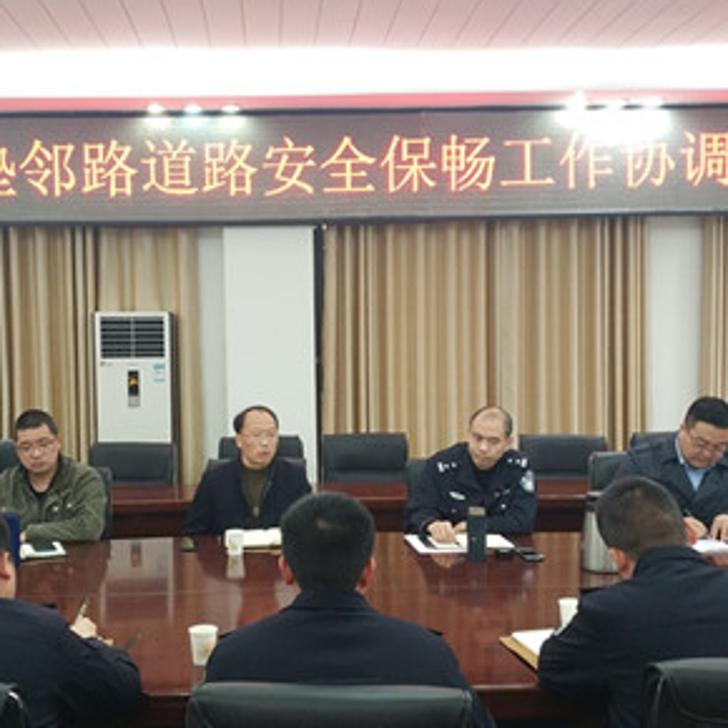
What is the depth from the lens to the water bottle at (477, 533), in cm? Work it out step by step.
Opposite edges: (476, 506), (476, 561)
Actual size parallel to the image plane ≈ 18.6 cm
Apparent size = 561 − 506 = 55 px
Focal length ≈ 1180 px
Distance from the camera = focal length × actual size ÷ apparent size = 1180 × 18.6 ÷ 55 = 399.1 cm
